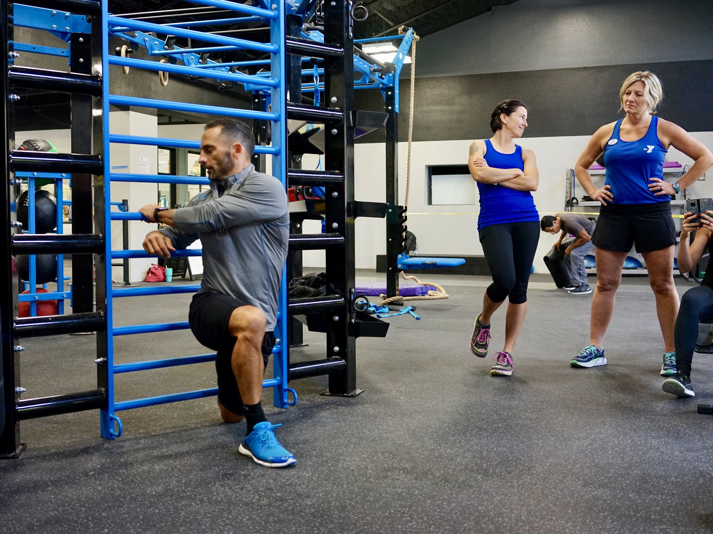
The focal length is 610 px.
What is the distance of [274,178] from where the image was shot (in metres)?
2.10

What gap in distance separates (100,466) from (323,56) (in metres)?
1.85

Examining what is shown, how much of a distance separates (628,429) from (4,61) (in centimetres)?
247

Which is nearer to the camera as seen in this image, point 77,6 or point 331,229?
point 77,6

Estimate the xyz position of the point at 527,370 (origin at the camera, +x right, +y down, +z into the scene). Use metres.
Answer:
(0.92, 0.56, 3.30)

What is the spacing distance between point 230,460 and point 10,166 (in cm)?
117

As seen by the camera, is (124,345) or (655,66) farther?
(655,66)

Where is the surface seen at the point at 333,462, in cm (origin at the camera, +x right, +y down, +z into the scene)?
(-7, 62, 193)

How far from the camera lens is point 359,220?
11222 millimetres

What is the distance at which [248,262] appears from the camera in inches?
81.6

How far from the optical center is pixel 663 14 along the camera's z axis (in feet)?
33.6

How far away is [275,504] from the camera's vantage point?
1617mm

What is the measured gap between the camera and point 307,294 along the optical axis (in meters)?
3.24

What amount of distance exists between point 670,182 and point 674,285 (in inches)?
326

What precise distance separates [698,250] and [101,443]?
265 centimetres

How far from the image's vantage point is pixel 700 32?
10061mm

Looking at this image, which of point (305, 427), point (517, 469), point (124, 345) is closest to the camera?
point (517, 469)

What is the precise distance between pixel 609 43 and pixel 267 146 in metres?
9.82

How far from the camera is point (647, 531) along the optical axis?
1.48m

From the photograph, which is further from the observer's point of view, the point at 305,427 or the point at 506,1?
the point at 506,1

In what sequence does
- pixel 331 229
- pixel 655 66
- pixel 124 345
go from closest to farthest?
pixel 331 229
pixel 124 345
pixel 655 66

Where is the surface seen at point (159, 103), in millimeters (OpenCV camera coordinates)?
(-707, -588, 2177)

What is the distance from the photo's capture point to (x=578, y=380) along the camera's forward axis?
10.1 ft
